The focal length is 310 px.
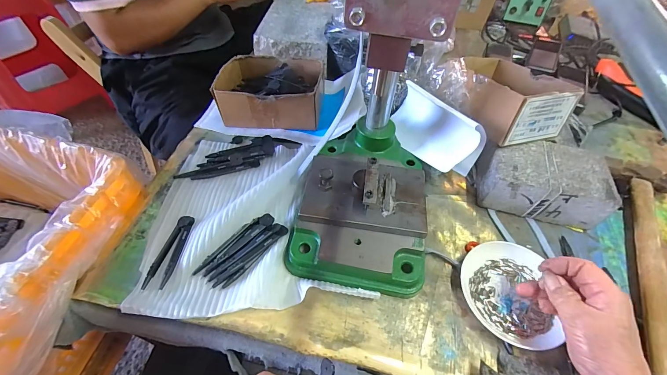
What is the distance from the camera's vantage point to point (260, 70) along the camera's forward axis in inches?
21.45

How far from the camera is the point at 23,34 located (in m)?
1.041

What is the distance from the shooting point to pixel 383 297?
0.352 m

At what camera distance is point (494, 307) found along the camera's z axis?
347 millimetres

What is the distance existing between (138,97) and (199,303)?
591mm

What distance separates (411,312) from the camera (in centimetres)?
34.4

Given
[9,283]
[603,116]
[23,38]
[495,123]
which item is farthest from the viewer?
[23,38]

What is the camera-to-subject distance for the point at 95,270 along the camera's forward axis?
35.8 centimetres

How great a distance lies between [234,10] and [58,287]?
83.9 cm

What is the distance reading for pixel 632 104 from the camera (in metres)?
0.586

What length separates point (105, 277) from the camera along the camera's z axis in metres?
0.350

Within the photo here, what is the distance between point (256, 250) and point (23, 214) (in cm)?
48.7

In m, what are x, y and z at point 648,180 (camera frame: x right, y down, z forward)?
(0.458, -0.011, 0.447)

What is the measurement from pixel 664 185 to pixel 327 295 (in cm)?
51.0

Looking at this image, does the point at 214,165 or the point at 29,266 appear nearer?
the point at 29,266

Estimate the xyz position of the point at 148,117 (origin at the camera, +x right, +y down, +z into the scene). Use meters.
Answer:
(-0.435, -0.165, 0.721)

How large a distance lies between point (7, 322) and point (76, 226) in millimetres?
105

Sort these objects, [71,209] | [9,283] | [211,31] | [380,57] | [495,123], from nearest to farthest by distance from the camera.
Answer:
1. [380,57]
2. [9,283]
3. [71,209]
4. [495,123]
5. [211,31]

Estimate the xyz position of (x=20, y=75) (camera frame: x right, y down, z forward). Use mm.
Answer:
(-1067, -383, 1048)

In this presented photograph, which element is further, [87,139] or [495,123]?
[87,139]

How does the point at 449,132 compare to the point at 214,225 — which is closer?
the point at 214,225

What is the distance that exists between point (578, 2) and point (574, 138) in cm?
52.8

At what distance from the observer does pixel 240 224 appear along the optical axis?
1.266ft
